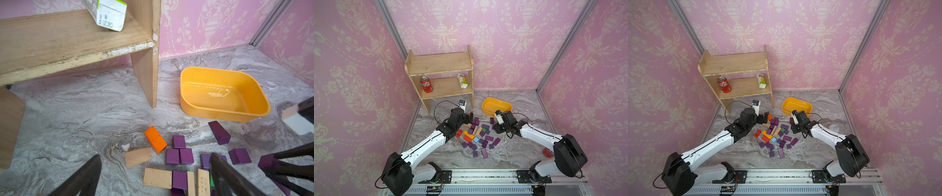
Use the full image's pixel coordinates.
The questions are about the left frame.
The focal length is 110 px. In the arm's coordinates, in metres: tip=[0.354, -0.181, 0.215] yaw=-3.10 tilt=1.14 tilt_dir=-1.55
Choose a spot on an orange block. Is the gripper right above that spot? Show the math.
Orange block: pixel (155, 139)
Going straight down, the gripper lands at: (151, 177)
Gap right in the picture ≈ 0.007 m
Gap up in the picture ≈ 0.074 m
Picture right, in the arm's axes = (cos(yaw), sin(yaw)) = (cos(-3.10), sin(-3.10)) = (-0.999, -0.042)
Picture up, in the arm's axes = (-sin(yaw), cos(yaw)) = (0.042, -0.999)
Move = gap right · picture right + gap up · picture up = 0.007 · (-0.999, -0.042) + 0.074 · (0.042, -0.999) = (-0.004, -0.074) m
Target = tip + move = (0.354, -0.181) + (-0.004, -0.074) = (0.350, -0.255) m
Length of the move = √((-0.004)² + (-0.074)²) = 0.074 m
Lined up (within 0.02 m)? 0.074 ≥ 0.02, so no
